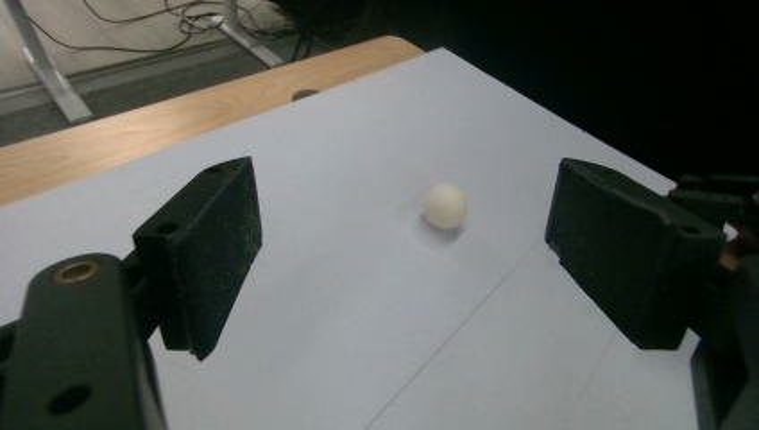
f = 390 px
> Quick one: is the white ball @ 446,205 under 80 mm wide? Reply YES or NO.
YES
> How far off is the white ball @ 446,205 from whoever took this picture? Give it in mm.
332
